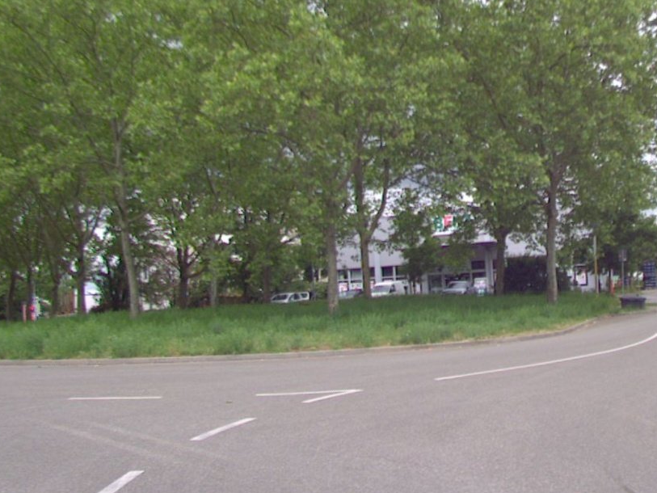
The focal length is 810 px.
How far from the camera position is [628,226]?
49574 mm

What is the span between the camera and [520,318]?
27.0 m

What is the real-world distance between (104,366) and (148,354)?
0.93m

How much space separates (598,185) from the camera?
34.7 meters

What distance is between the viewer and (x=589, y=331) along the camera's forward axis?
87.1ft

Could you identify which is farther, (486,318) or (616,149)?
(616,149)

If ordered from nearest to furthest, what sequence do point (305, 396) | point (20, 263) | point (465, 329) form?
point (305, 396) < point (465, 329) < point (20, 263)

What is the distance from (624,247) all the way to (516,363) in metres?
39.6

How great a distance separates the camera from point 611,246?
45100 millimetres

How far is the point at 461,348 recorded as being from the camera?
19.6m

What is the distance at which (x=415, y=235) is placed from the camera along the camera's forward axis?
4838 cm

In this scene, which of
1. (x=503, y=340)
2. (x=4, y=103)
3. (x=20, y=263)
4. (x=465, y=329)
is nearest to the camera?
(x=503, y=340)

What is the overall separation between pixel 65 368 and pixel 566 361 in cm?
1106

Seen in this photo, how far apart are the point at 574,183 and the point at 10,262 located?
44.6 metres

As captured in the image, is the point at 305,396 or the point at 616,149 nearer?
the point at 305,396

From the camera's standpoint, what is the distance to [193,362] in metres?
18.5

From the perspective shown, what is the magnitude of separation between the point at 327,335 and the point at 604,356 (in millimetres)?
8202

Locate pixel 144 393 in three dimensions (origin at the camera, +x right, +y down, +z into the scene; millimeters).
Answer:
(-2838, 2289, 13459)

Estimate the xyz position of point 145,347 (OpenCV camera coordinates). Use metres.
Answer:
(-4.22, 2.37, 20.22)

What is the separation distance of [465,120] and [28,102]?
1608 centimetres

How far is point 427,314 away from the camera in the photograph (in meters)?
30.6

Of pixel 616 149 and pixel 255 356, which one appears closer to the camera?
pixel 255 356

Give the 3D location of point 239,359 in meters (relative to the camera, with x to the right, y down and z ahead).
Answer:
(-1.89, 2.44, 18.51)
